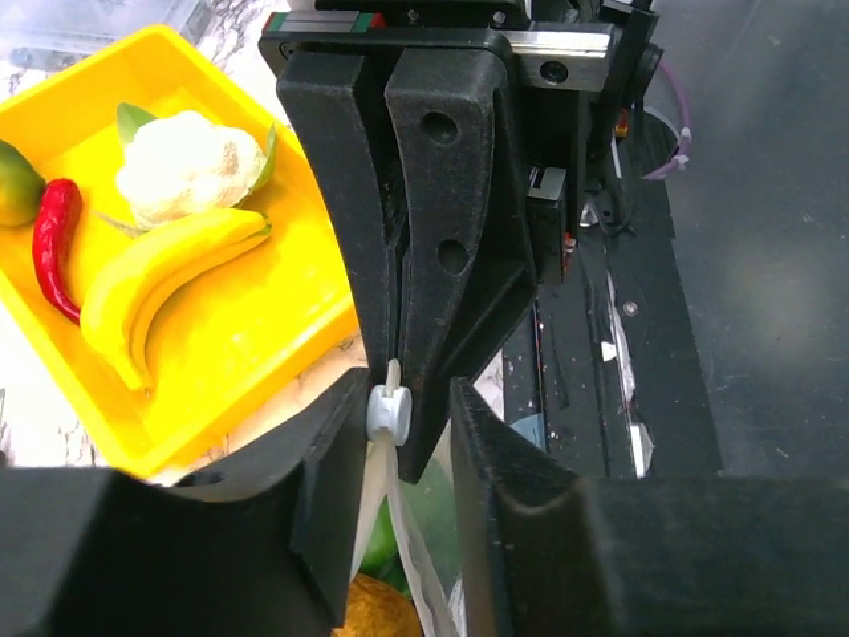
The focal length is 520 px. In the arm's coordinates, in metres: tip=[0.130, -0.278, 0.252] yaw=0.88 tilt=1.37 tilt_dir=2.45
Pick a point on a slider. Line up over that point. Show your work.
Slider: pixel (385, 413)
Going straight down, the gripper lands at: (405, 390)
Offset right in the picture ≈ -0.006 m
Offset up in the picture ≈ -0.007 m
Picture right, in the arm's axes = (cos(yaw), sin(yaw)) = (cos(0.88), sin(0.88)) = (0.637, 0.771)
Picture up, in the arm's axes = (-sin(yaw), cos(yaw)) = (-0.771, 0.637)
Move = offset right × picture right + offset up × picture up = -0.006 × (0.637, 0.771) + (-0.007) × (-0.771, 0.637) = (0.002, -0.009) m
New position = tip + move = (0.130, -0.278) + (0.002, -0.009) = (0.132, -0.287) m
Distance to move = √(0.002² + (-0.009)²) = 0.009 m
Lined up before moving (within 0.02 m)? 0.009 < 0.02, so yes
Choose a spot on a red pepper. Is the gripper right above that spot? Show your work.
Red pepper: pixel (53, 246)
Going straight down, the gripper lands at: (405, 390)
Offset right in the picture ≈ -0.310 m
Offset up in the picture ≈ 0.207 m
Picture right, in the arm's axes = (cos(yaw), sin(yaw)) = (cos(0.88), sin(0.88)) = (0.637, 0.771)
Picture up, in the arm's axes = (-sin(yaw), cos(yaw)) = (-0.771, 0.637)
Move = offset right × picture right + offset up × picture up = -0.310 × (0.637, 0.771) + 0.207 × (-0.771, 0.637) = (-0.357, -0.107) m
New position = tip + move = (0.130, -0.278) + (-0.357, -0.107) = (-0.227, -0.385) m
Distance to move = √((-0.357)² + (-0.107)²) = 0.373 m
Lined up (within 0.02 m)? 0.373 ≥ 0.02, so no
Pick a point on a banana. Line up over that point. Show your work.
Banana: pixel (159, 279)
Going straight down, the gripper lands at: (405, 390)
Offset right in the picture ≈ -0.198 m
Offset up in the picture ≈ 0.158 m
Picture right, in the arm's axes = (cos(yaw), sin(yaw)) = (cos(0.88), sin(0.88)) = (0.637, 0.771)
Picture up, in the arm's axes = (-sin(yaw), cos(yaw)) = (-0.771, 0.637)
Move = offset right × picture right + offset up × picture up = -0.198 × (0.637, 0.771) + 0.158 × (-0.771, 0.637) = (-0.248, -0.052) m
New position = tip + move = (0.130, -0.278) + (-0.248, -0.052) = (-0.118, -0.330) m
Distance to move = √((-0.248)² + (-0.052)²) = 0.253 m
Lined up before moving (within 0.02 m)? 0.253 ≥ 0.02, so no
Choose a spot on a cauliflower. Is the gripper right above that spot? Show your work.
Cauliflower: pixel (186, 159)
Going straight down, the gripper lands at: (405, 390)
Offset right in the picture ≈ -0.182 m
Offset up in the picture ≈ 0.244 m
Picture right, in the arm's axes = (cos(yaw), sin(yaw)) = (cos(0.88), sin(0.88)) = (0.637, 0.771)
Picture up, in the arm's axes = (-sin(yaw), cos(yaw)) = (-0.771, 0.637)
Move = offset right × picture right + offset up × picture up = -0.182 × (0.637, 0.771) + 0.244 × (-0.771, 0.637) = (-0.304, 0.015) m
New position = tip + move = (0.130, -0.278) + (-0.304, 0.015) = (-0.174, -0.263) m
Distance to move = √((-0.304)² + 0.015²) = 0.304 m
Lined up (within 0.02 m)? 0.304 ≥ 0.02, so no
